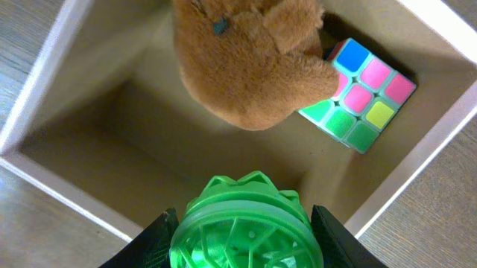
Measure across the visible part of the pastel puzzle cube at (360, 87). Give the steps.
True span ≈ 5.7 cm
Endpoints: (328, 133), (381, 59)
Apparent span = sqrt((381 - 328)^2 + (133 - 59)^2) = 91 px
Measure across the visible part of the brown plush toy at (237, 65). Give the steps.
True span ≈ 9.0 cm
Endpoints: (180, 65), (330, 65)
Apparent span = 330 - 180 = 150 px
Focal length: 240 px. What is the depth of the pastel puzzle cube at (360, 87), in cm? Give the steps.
Depth = focal length * true span / apparent span = 240 * 5.7 / 91 = 15.0 cm
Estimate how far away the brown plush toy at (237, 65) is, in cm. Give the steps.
Depth = focal length * true span / apparent span = 240 * 9.0 / 150 = 14.4 cm
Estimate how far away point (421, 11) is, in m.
0.115
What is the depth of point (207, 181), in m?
0.233
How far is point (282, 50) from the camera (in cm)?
13.2
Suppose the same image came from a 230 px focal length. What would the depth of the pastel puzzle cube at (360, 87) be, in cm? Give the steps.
Depth = focal length * true span / apparent span = 230 * 5.7 / 91 = 14.4 cm
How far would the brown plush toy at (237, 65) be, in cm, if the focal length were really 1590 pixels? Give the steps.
Depth = focal length * true span / apparent span = 1590 * 9.0 / 150 = 95.4 cm
